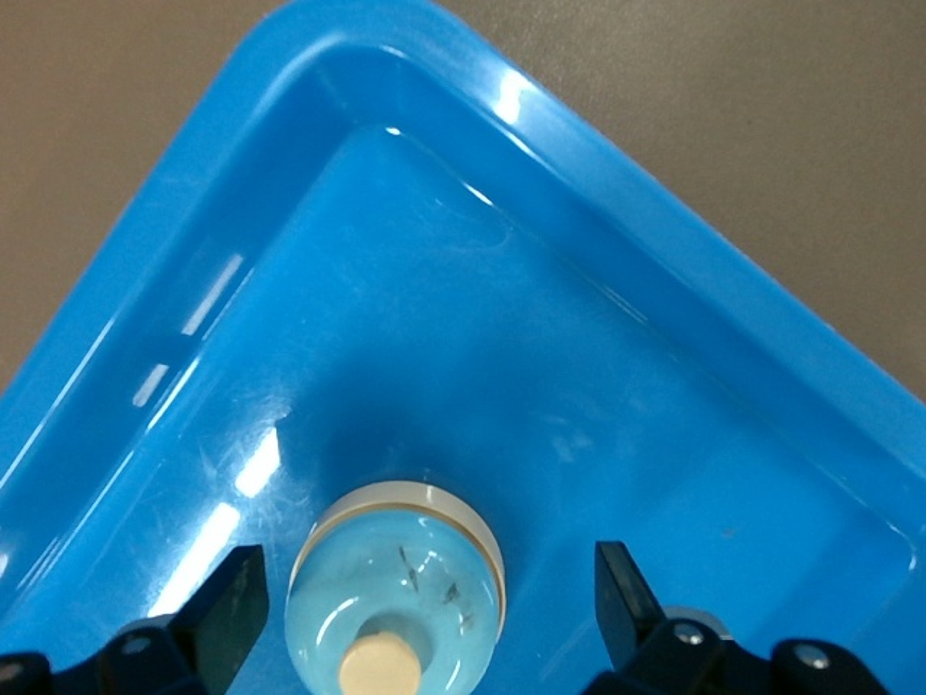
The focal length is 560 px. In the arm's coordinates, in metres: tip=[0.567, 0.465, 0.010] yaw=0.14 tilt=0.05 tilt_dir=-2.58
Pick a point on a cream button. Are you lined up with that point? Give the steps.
Cream button: pixel (381, 665)
Going straight down, the gripper lands at: (428, 553)
Error right in the image: about -0.009 m
Error up in the image: about -0.013 m
Image right, in the arm's axes = (cos(yaw), sin(yaw)) = (cos(0.14), sin(0.14)) = (0.990, 0.140)
Image up, in the arm's axes = (-sin(yaw), cos(yaw)) = (-0.140, 0.990)
Move = error right * image right + error up * image up = -0.009 * (0.990, 0.140) + (-0.013) * (-0.140, 0.990) = (-0.007, -0.014) m
Target = tip + move = (0.567, 0.465) + (-0.007, -0.014) = (0.560, 0.451) m
Length of the move = sqrt((-0.007)^2 + (-0.014)^2) = 0.016 m
Lined up (within 0.02 m)? 0.016 < 0.02, so yes
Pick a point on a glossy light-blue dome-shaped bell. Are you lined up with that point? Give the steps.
Glossy light-blue dome-shaped bell: pixel (397, 587)
Going straight down, the gripper lands at: (428, 553)
Error right in the image: about -0.006 m
Error up in the image: about 0.002 m
Image right, in the arm's axes = (cos(yaw), sin(yaw)) = (cos(0.14), sin(0.14)) = (0.990, 0.140)
Image up, in the arm's axes = (-sin(yaw), cos(yaw)) = (-0.140, 0.990)
Move = error right * image right + error up * image up = -0.006 * (0.990, 0.140) + 0.002 * (-0.140, 0.990) = (-0.006, 0.001) m
Target = tip + move = (0.567, 0.465) + (-0.006, 0.001) = (0.561, 0.466) m
Length of the move = sqrt((-0.006)^2 + 0.001^2) = 0.006 m
Lined up (within 0.02 m)? 0.006 < 0.02, so yes
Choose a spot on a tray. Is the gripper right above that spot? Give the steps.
Tray: pixel (384, 268)
Going straight down, the gripper lands at: (428, 553)
Error right in the image: about -0.013 m
Error up in the image: about 0.083 m
Image right, in the arm's axes = (cos(yaw), sin(yaw)) = (cos(0.14), sin(0.14)) = (0.990, 0.140)
Image up, in the arm's axes = (-sin(yaw), cos(yaw)) = (-0.140, 0.990)
Move = error right * image right + error up * image up = -0.013 * (0.990, 0.140) + 0.083 * (-0.140, 0.990) = (-0.024, 0.080) m
Target = tip + move = (0.567, 0.465) + (-0.024, 0.080) = (0.543, 0.545) m
Length of the move = sqrt((-0.024)^2 + 0.080^2) = 0.084 m
Lined up (within 0.02 m)? 0.084 >= 0.02, so no
